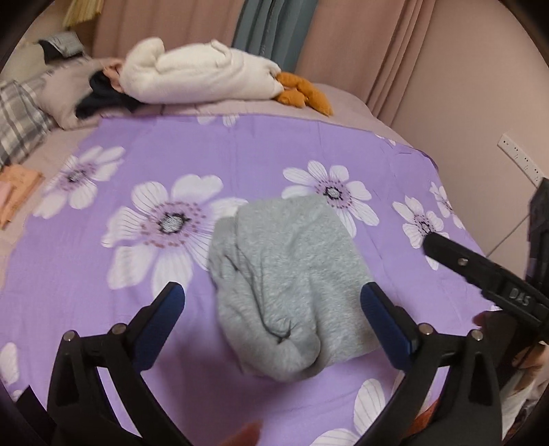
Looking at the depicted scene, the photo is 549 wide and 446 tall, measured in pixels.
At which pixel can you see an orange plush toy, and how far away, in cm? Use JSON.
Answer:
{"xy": [301, 93], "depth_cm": 69.9}

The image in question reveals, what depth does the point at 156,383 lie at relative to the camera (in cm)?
14.3

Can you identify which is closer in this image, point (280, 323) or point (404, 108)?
point (280, 323)

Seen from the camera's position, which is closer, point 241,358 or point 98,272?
point 241,358

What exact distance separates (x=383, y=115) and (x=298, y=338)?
5.633 feet

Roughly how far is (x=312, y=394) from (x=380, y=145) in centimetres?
71.5

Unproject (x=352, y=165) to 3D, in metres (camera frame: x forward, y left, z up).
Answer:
(0.567, -0.225, 0.171)

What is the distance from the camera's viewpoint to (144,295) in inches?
8.26

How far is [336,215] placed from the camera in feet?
0.932

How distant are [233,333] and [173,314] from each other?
0.121 m

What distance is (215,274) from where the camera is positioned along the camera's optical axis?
23.8cm

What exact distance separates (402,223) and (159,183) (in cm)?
53.9

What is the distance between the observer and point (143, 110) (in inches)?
18.83

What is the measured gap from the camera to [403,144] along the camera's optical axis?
719mm

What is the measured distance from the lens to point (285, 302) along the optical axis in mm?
203

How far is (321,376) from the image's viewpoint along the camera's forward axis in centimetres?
19.1

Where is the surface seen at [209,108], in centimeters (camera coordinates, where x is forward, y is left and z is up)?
(52.6, 19.1, 33.7)

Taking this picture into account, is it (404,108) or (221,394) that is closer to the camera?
(221,394)

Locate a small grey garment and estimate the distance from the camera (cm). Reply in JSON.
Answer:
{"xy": [291, 274], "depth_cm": 22.2}

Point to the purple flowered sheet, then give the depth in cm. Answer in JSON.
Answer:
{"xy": [137, 151], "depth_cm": 39.8}
